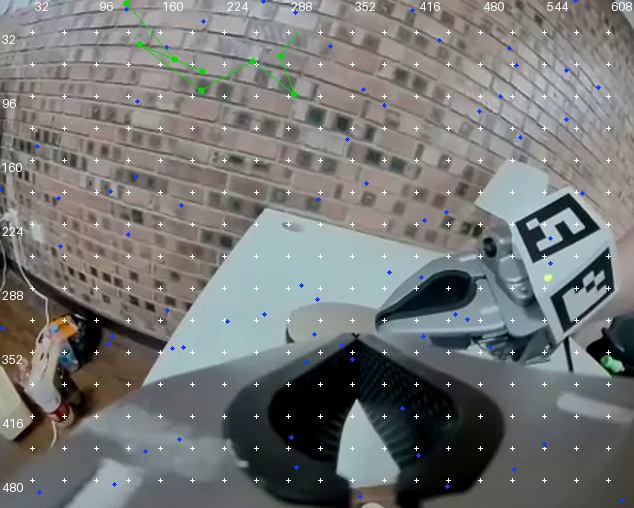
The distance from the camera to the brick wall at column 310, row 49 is 459 mm.
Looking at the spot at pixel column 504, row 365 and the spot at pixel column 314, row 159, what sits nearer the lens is the spot at pixel column 504, row 365.
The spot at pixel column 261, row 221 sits 569 mm from the camera.
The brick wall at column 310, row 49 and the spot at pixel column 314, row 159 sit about 302 mm from each other.
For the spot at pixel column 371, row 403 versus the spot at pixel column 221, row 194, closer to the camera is the spot at pixel column 371, row 403.
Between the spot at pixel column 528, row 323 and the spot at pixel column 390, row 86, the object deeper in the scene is the spot at pixel column 390, row 86.
